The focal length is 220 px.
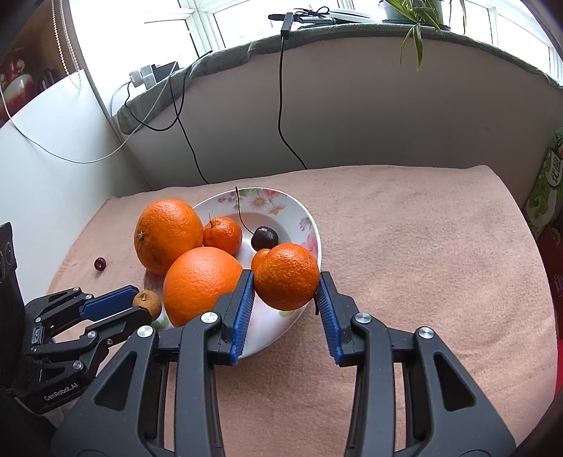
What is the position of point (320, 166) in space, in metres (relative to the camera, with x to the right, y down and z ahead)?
(0.073, -0.110, 0.419)

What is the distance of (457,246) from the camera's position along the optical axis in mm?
152

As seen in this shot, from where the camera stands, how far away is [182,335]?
0.065m

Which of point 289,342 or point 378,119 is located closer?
point 289,342

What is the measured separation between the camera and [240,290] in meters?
0.098

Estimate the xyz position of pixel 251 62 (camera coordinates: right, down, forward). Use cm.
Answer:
(-5.4, -27.2, 29.4)

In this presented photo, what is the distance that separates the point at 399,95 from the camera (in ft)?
0.928

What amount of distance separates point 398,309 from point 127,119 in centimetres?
65.0

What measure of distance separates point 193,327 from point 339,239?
0.156 m

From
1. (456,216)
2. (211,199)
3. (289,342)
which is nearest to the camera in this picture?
(289,342)

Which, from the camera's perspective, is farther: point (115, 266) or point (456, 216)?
point (115, 266)

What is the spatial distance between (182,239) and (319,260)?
0.365ft

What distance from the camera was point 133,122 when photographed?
41.3 cm

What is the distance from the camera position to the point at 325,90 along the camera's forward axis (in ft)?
1.017

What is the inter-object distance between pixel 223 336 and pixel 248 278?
0.133 feet

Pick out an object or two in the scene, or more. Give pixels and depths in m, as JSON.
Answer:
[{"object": "tangerine", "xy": [287, 276], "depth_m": 0.101}, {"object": "small mandarin", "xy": [222, 234], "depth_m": 0.193}, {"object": "small brown longan", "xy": [147, 304], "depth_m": 0.129}, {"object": "dark cherry", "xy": [264, 237], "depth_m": 0.191}, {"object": "flowered white plate", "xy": [310, 225], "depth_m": 0.175}]

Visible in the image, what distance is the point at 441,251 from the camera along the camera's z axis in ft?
0.510

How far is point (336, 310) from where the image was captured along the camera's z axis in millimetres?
84
